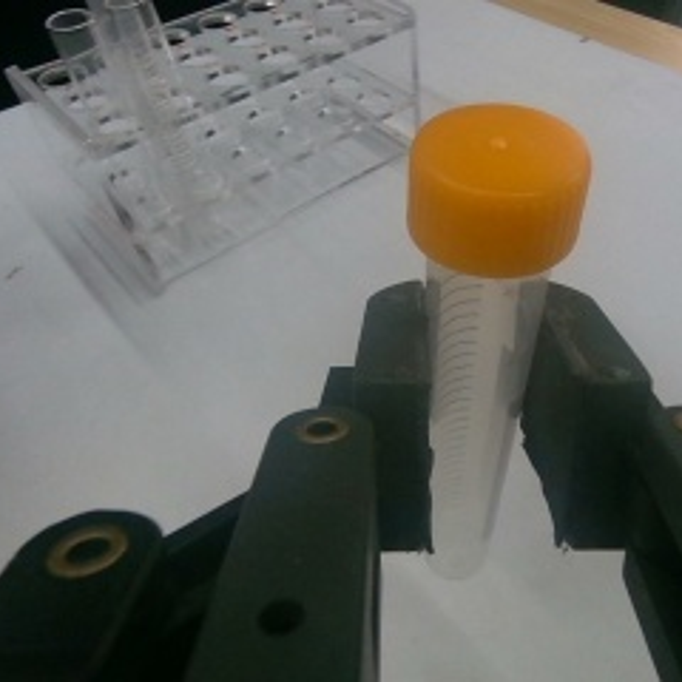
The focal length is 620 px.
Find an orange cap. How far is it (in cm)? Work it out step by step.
Position in the image: (501, 160)
Edges: (410, 191), (583, 191)
Size in pixels = 583 - 410 = 173 px
Physical size: about 1.7 cm
Distance from the camera = focal length * physical size / size in pixels = 620 * 1.7 / 173 = 6.1 cm
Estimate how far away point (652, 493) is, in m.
0.071
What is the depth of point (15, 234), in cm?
29.5
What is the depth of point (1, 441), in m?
0.220
